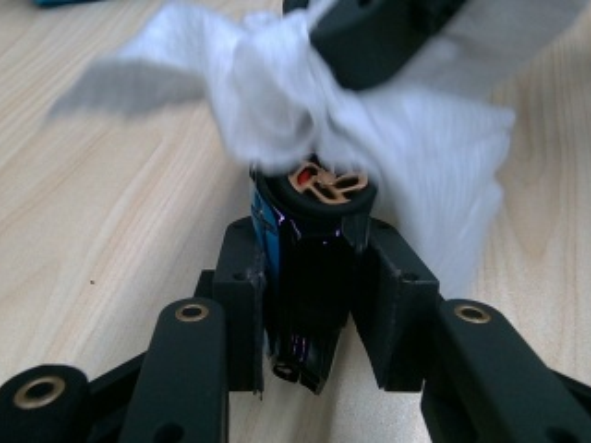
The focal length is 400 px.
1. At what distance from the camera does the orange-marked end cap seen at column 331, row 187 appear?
About 78 millimetres from the camera.
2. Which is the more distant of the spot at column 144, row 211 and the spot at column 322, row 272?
The more distant is the spot at column 144, row 211.
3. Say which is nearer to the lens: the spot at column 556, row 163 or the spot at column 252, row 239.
The spot at column 252, row 239 is closer.
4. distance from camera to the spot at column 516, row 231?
It's about 159 millimetres away.
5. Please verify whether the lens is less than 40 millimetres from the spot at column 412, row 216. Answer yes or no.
No
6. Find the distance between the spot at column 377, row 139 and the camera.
Its depth is about 72 millimetres.
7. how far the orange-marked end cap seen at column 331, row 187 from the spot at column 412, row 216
approx 21 millimetres
